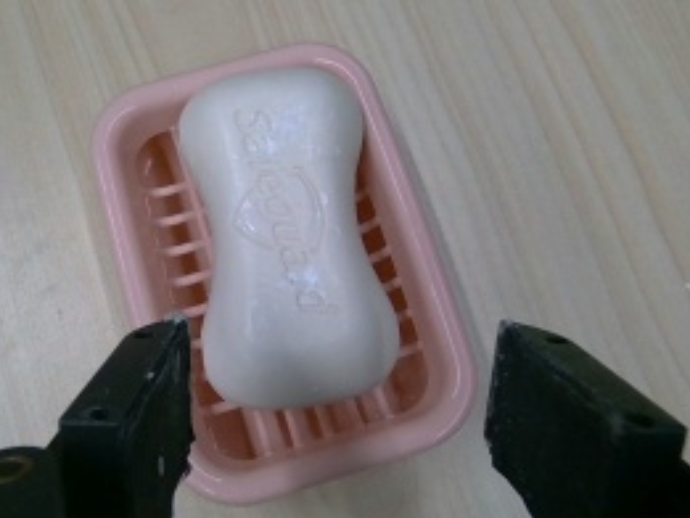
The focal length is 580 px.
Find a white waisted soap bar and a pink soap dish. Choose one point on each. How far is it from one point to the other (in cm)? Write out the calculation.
White waisted soap bar: at (300, 323), depth ≈ 13.4 cm
Pink soap dish: at (268, 453), depth ≈ 15.2 cm
Offset in the image plane ≈ 3.5 cm
Depth offset = 15.2 - 13.4 = 1.8 cm
Straight-line distance = √(offset in the image plane² + depth offset²) = √(3.5² + 1.8²) = 3.9 cm
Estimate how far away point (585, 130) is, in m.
0.194
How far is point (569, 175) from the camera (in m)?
0.191
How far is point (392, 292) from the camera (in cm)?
16.5
